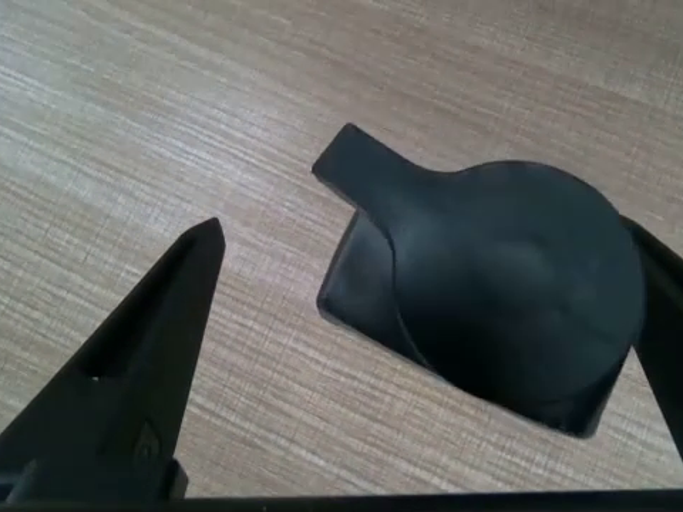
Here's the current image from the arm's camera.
Q1. Give the 3D distance separating the surface at (225, 80) and the surface at (106, 87). Tell me briefly.
A1. Looks like 2.2 inches.

Q2. How far into the scene is the surface at (234, 187), counting from the camera? Tell me briefly.
A2. Estimated at 8.0 inches.

Q3. depth of the surface at (40, 97)
Tell me briefly.
A3. Its depth is about 8.6 inches.

Q4. depth from camera for the surface at (106, 87)
Tell me briefly.
A4. It's about 8.6 inches away.

